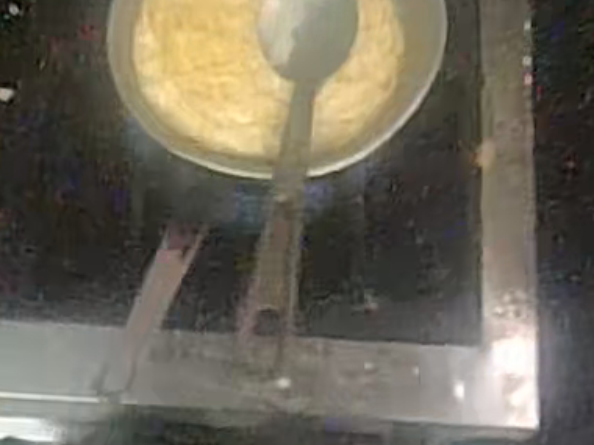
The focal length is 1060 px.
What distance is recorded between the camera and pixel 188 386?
61.7 centimetres

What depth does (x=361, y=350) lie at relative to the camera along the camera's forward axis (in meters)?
0.658

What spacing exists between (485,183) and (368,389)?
0.156 metres

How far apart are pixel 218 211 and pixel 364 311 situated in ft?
0.381

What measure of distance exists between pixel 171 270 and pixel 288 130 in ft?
0.390

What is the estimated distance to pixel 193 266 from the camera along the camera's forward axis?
0.627 metres

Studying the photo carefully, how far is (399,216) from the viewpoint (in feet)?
2.271

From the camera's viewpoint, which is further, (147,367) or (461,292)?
(461,292)

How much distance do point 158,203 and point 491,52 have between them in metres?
0.251

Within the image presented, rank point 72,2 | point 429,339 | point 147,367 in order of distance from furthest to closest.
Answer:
point 72,2
point 429,339
point 147,367

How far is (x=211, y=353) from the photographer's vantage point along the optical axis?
2.040 feet

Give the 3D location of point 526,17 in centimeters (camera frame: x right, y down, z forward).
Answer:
(15.9, -14.2, 74.7)

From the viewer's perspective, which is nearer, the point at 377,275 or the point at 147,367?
the point at 147,367

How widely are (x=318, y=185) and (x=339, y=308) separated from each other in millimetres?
81

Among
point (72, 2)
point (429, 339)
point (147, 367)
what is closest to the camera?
point (147, 367)

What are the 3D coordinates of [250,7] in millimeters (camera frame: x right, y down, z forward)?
(-31, -146, 724)

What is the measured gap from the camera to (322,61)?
71.2cm

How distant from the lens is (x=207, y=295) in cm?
62.7

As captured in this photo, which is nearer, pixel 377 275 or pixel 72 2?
pixel 377 275

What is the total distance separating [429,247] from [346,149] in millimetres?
84

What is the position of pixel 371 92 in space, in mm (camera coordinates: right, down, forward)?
(48, -84, 694)

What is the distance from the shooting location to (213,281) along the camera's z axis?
62.8 centimetres

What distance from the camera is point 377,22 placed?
70.9 cm
